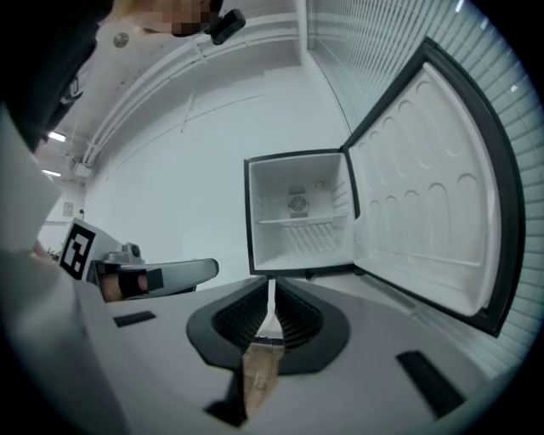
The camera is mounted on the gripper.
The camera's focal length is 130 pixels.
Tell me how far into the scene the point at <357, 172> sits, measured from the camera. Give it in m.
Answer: 0.354
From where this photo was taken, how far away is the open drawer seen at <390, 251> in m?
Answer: Open drawer not visible
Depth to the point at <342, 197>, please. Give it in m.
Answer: 0.493
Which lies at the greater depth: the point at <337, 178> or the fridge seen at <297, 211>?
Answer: fridge seen at <297, 211>
